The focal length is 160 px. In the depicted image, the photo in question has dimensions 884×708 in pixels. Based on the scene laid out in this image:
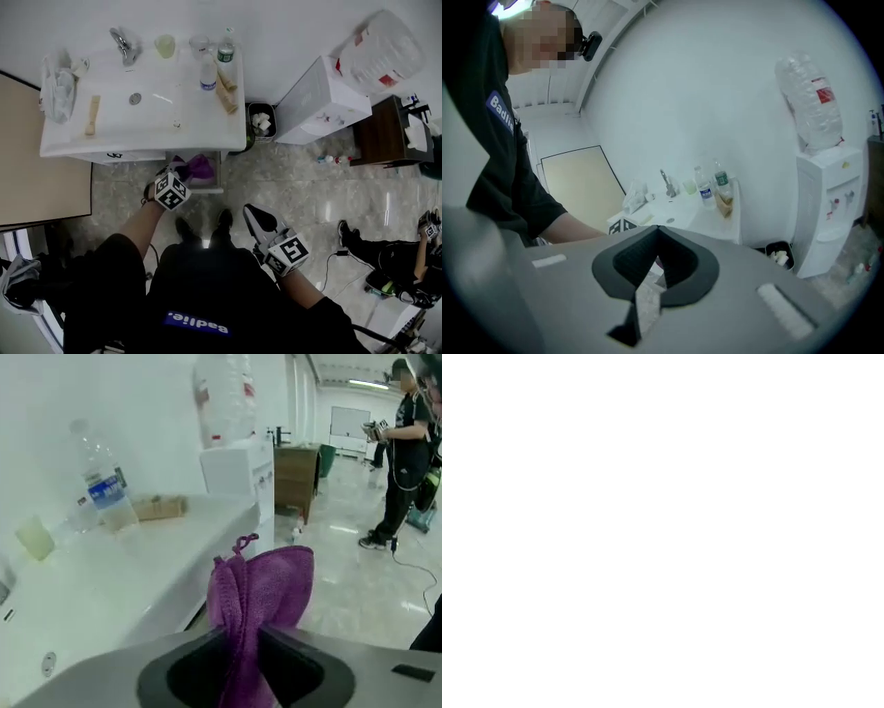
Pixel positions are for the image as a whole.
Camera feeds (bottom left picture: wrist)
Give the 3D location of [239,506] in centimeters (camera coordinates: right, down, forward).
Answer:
(3.0, -4.0, 25.1)

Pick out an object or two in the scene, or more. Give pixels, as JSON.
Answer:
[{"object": "purple cloth", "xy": [267, 579]}]

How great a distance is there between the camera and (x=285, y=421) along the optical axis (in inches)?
63.88

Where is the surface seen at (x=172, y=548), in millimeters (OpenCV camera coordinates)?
(-70, 25, 220)

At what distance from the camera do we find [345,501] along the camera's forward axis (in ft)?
5.796

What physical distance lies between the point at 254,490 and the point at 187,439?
399mm

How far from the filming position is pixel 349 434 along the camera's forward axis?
3.304 m

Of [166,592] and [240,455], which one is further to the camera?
[240,455]

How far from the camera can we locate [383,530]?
38.14 inches

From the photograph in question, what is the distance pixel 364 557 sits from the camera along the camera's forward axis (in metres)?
0.971

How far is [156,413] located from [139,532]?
54.5cm

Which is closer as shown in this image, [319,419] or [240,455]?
[240,455]

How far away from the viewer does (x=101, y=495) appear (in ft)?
0.807

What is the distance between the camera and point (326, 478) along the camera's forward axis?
2.560 m

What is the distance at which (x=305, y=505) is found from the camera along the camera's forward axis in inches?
53.52

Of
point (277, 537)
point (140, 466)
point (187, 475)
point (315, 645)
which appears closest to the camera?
point (315, 645)

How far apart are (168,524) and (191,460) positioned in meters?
0.556

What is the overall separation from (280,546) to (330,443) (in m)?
4.432
